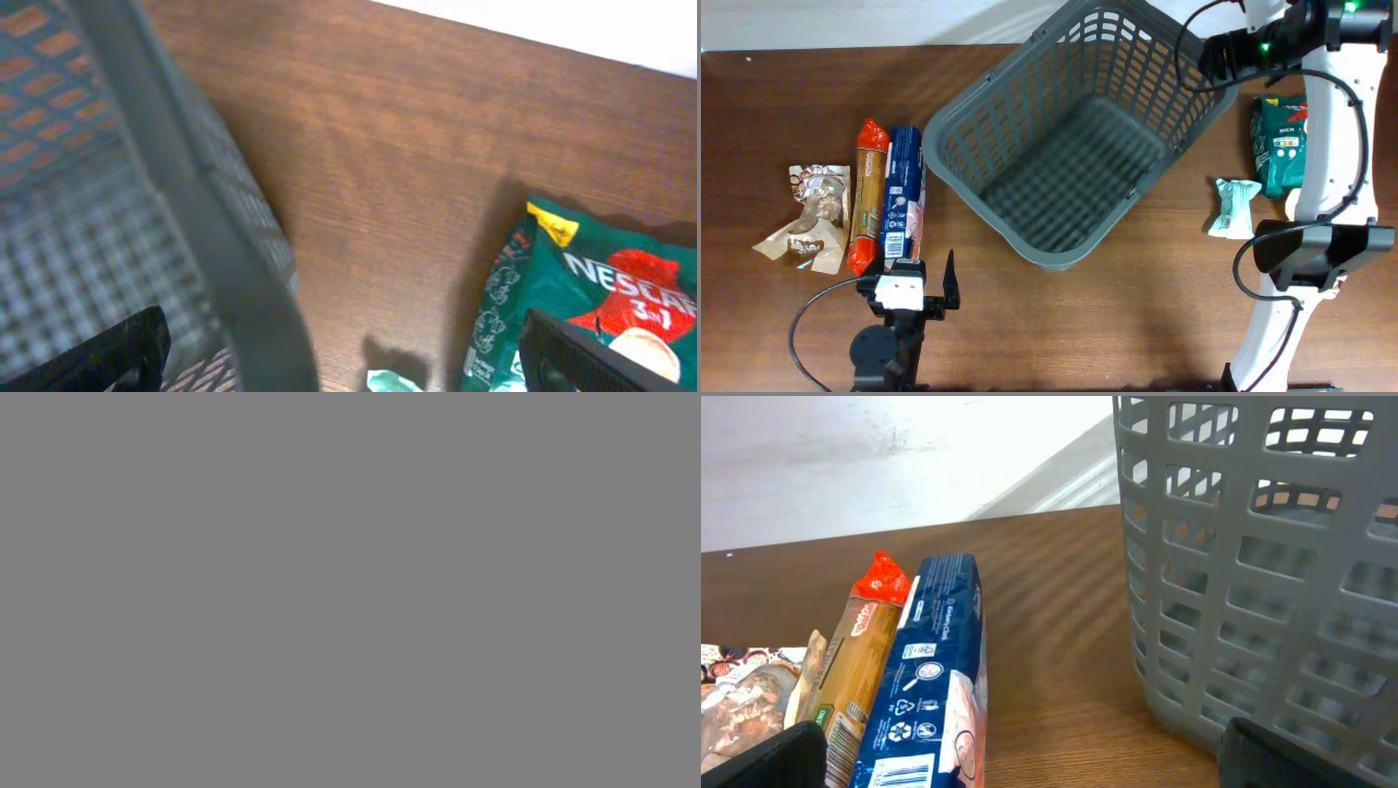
The TCP must translate sideways to align with the blue packet at 922,712, by 6.5 cm left.
The brown snack packet at 729,690 lies to the gripper's left.
Distance from the claw tips to the orange pasta packet at 860,666 is estimated at 21.9 cm.
Moving straight along its axis, the tool tip reaches the level of the brown snack packet at 729,690 after 17.2 cm.
Along the gripper's pointing direction, the blue packet at 922,712 lies ahead of the fingertips by 9.9 cm.
